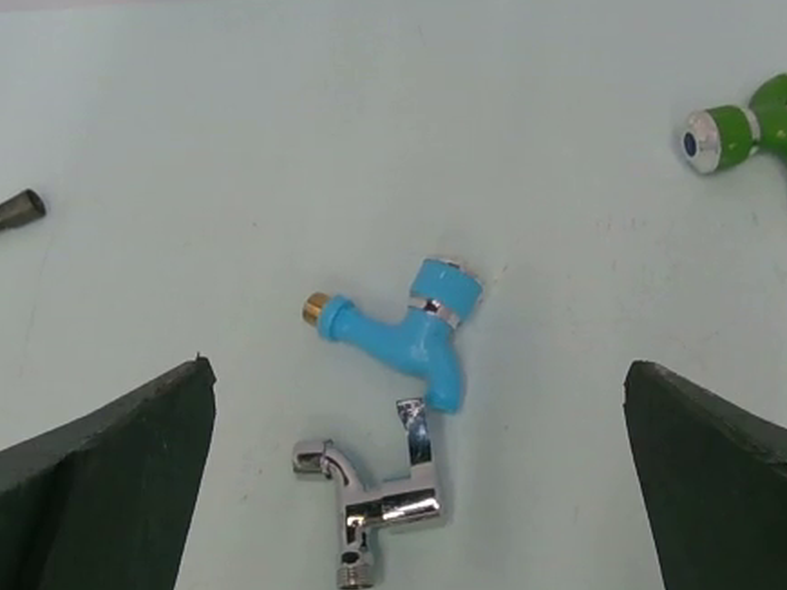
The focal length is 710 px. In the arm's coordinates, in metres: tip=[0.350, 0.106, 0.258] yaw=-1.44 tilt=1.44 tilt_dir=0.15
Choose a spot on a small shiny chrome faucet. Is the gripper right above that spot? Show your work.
Small shiny chrome faucet: at (398, 502)
Going straight down, the gripper lands at: (509, 580)
Error right in the picture ≈ -0.052 m
Error up in the picture ≈ 0.035 m
Picture right, in the arm's axes = (cos(yaw), sin(yaw)) = (cos(-1.44), sin(-1.44)) = (0.130, -0.991)
Picture up, in the arm's axes = (-sin(yaw), cos(yaw)) = (0.991, 0.130)
Move = error right × picture right + error up × picture up = -0.052 × (0.130, -0.991) + 0.035 × (0.991, 0.130) = (0.028, 0.056) m
New position = tip + move = (0.350, 0.106) + (0.028, 0.056) = (0.378, 0.162) m
Distance to move = √(0.028² + 0.056²) = 0.063 m
Lined up (within 0.02 m)? 0.063 ≥ 0.02, so no
